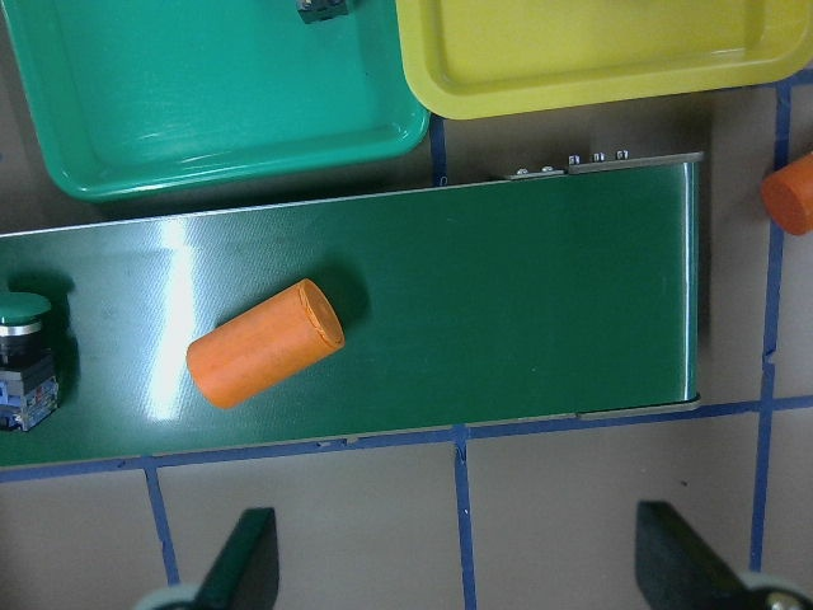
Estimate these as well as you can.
<question>If a grasp were aimed at the exact centre of this view, on which side of the green button at <20, 308> would the gripper close, left or right?
[A] right
[B] left</question>
<answer>A</answer>
<question>If the green tray at <154, 94> were nudged away from the picture's centre line, which way would it travel, right or left?
[A] left
[B] right</question>
<answer>A</answer>
<question>Would the NumPy slice img[:, :img.shape[1] // 2] include the green button at <20, 308>?
[A] no
[B] yes</question>
<answer>B</answer>
